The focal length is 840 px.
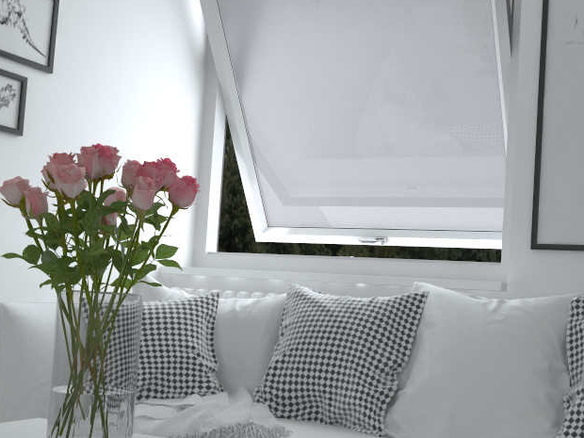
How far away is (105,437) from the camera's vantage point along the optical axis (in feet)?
5.22

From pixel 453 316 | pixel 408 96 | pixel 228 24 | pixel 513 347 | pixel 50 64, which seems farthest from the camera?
pixel 228 24

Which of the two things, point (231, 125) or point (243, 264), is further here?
point (231, 125)

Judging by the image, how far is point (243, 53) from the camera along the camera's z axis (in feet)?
11.8

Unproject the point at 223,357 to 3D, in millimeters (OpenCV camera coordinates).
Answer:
(-223, 456, 2757)

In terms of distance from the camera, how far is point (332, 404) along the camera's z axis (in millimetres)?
2461

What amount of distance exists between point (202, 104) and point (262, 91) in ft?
0.89

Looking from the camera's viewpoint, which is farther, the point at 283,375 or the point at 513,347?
the point at 283,375

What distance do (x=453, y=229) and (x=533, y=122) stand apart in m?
0.76

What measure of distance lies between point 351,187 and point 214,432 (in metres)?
1.69

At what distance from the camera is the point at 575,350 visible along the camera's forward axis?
226cm

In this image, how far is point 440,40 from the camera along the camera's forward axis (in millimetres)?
3160

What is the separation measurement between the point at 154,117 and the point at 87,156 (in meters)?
1.87

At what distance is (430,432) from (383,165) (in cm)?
149

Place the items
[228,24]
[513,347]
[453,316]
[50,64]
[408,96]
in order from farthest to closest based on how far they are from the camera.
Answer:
[228,24]
[408,96]
[50,64]
[453,316]
[513,347]

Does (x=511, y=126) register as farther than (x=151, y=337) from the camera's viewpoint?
Yes

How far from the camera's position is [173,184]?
5.45 ft

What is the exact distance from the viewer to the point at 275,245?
8.40 m

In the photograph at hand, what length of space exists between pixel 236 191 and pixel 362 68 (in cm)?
541

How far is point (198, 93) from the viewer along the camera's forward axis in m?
3.67

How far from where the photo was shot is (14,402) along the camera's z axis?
2456 mm

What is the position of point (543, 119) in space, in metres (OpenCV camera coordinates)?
(0.85, -0.34, 2.79)

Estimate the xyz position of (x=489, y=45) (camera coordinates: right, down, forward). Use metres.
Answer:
(0.73, -0.64, 3.08)
